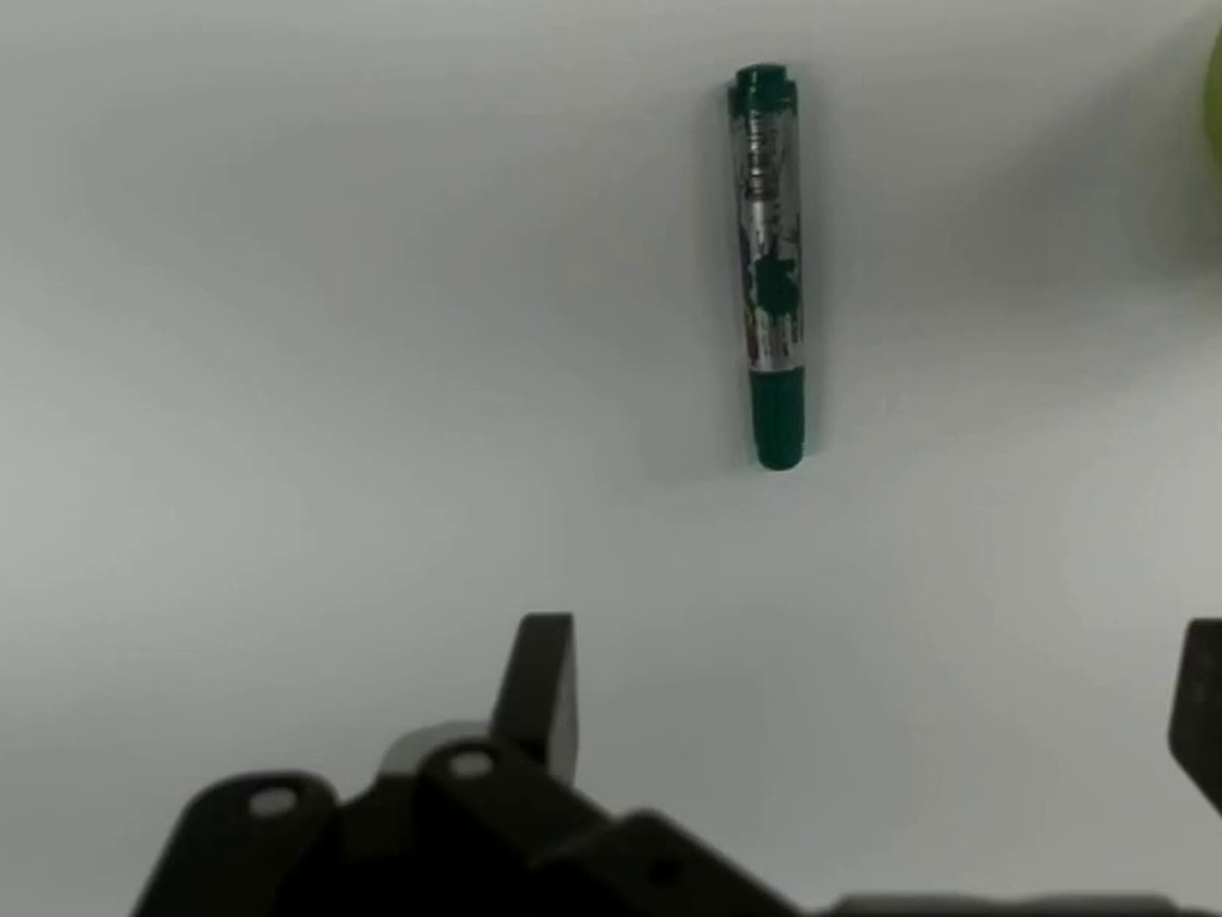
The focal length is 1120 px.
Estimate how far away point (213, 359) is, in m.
0.351
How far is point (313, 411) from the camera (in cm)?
35.8
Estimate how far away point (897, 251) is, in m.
0.345
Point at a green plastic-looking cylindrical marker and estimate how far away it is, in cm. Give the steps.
Pixel: (764, 87)
Endpoints: (761, 64), (772, 468)
Size in the image = √((772 - 761)² + (468 - 64)²) = 404 px
True size ≈ 11.9 cm
Distance from the camera = focal length · true size / size in the image = 1120 · 11.9 / 404 = 33.0 cm
